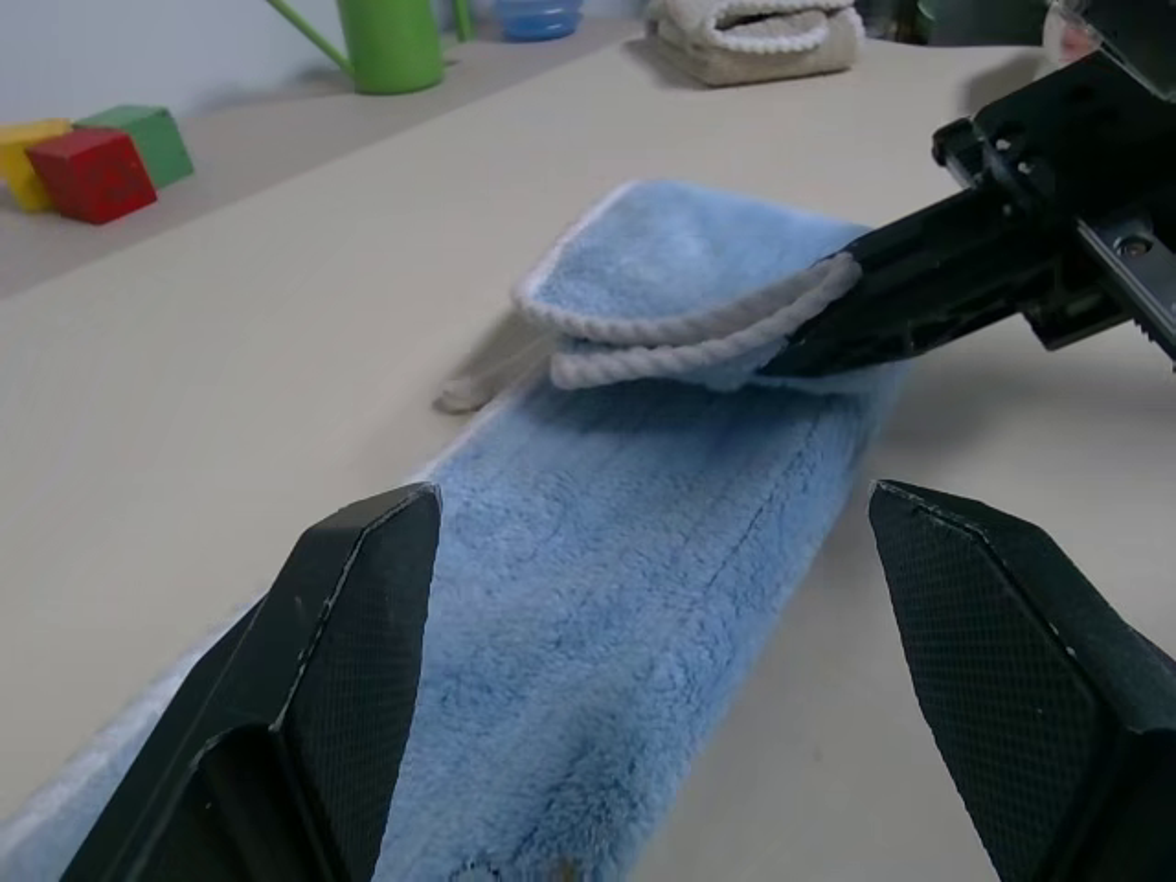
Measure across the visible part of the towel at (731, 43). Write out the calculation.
Actual span: about 16.6 cm
Edge pixels: (653, 43), (862, 43)
Span in pixels = 862 - 653 = 209 px
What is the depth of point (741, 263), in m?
0.24
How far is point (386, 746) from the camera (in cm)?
7.7
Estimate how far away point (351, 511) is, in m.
0.09
